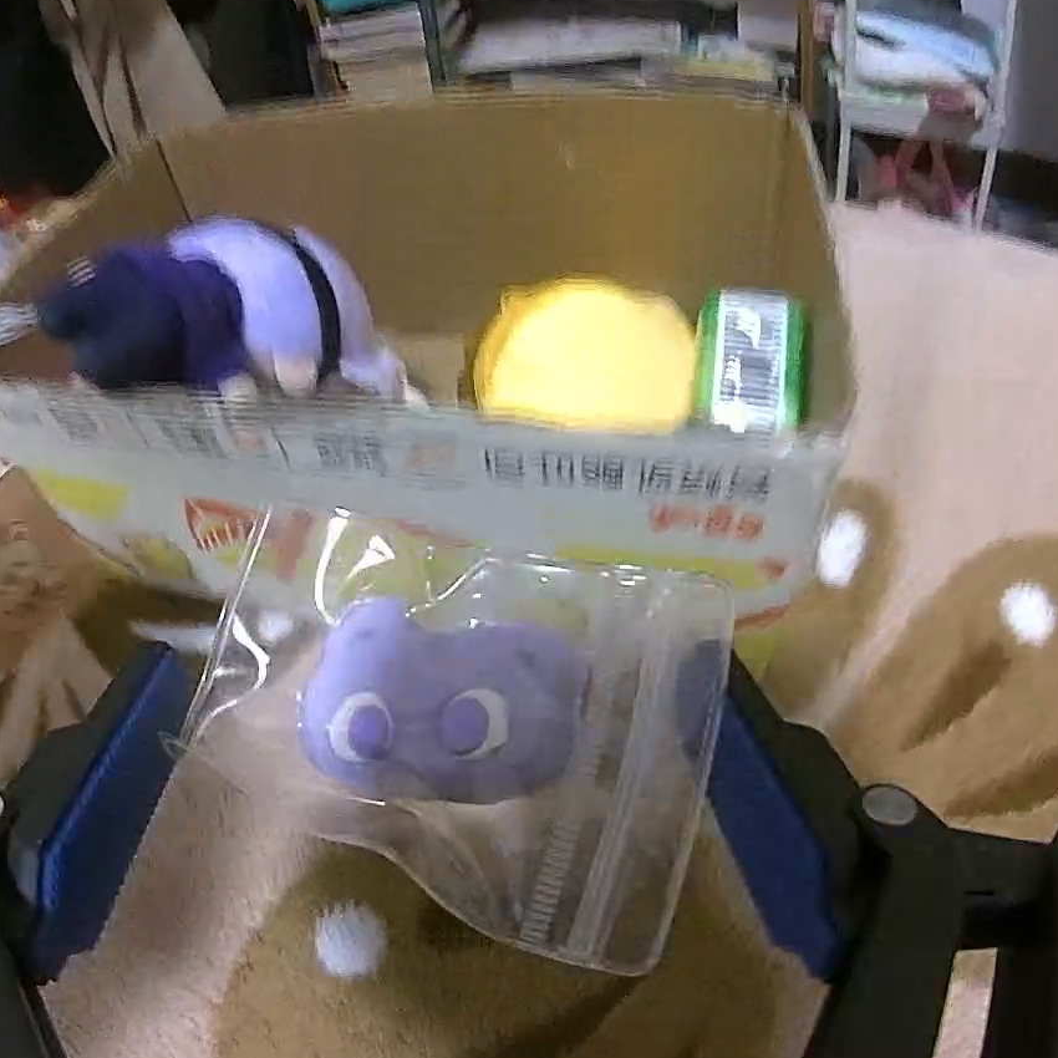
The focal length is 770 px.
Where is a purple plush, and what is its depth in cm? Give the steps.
Pixel: (405, 710)
Edges: (308, 682), (575, 735)
Size in pixels = √((575 - 308)² + (735 - 682)²) = 272 px
Physical size ≈ 3.8 cm
Distance = focal length × physical size / size in pixels = 770 × 3.8 / 272 = 10.8 cm
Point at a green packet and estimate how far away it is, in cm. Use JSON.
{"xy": [749, 339], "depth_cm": 17.9}
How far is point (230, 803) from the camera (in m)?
0.213
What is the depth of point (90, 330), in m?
0.160
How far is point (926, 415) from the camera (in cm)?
25.2
